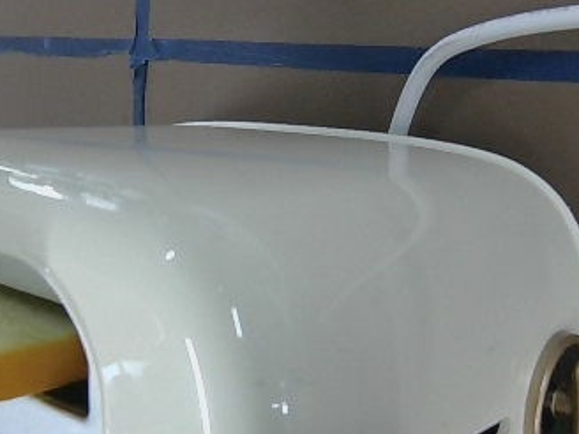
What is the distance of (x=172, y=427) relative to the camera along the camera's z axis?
15.8cm

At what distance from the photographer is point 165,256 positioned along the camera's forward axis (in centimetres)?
16.0

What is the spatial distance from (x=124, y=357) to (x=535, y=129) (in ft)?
0.552

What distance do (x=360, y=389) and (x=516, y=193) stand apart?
0.101m

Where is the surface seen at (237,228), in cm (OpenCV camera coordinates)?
(-1.0, 0.2, 16.7)

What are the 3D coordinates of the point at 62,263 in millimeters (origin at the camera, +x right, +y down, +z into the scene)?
(-47, 10, 174)

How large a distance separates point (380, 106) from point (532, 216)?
0.312 feet

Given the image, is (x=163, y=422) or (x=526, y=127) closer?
(x=163, y=422)

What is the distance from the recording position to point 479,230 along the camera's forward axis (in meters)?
0.213

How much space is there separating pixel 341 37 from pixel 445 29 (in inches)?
1.83

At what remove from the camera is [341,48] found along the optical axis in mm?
323

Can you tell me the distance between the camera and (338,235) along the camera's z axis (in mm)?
179

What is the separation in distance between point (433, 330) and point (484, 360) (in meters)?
0.023

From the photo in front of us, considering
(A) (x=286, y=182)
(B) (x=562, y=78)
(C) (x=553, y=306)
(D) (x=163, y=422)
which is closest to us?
(D) (x=163, y=422)

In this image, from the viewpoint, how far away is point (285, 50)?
1.124 ft

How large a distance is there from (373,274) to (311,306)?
2.1 cm

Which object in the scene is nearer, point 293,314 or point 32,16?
point 293,314

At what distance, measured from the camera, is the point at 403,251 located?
0.618ft

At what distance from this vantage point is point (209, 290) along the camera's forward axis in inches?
6.13

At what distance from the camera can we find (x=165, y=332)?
0.515ft

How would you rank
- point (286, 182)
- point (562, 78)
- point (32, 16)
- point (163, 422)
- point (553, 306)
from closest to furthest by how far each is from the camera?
point (163, 422) < point (286, 182) < point (553, 306) < point (562, 78) < point (32, 16)

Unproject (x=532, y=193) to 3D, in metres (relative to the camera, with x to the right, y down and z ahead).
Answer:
(0.074, -0.007, 0.247)
